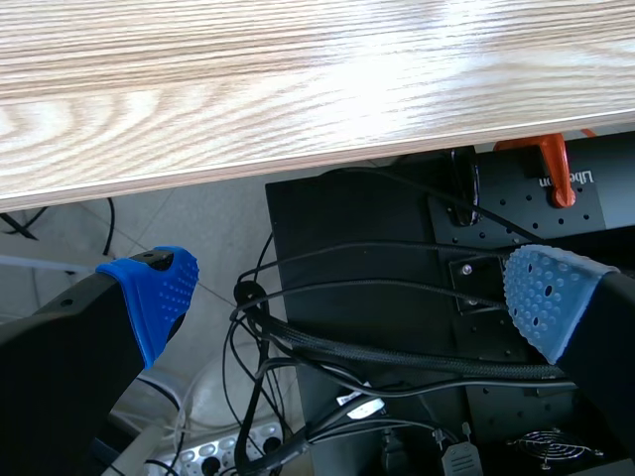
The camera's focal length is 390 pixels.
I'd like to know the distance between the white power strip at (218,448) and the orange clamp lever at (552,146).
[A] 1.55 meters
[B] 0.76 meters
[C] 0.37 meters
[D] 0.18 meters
[B]
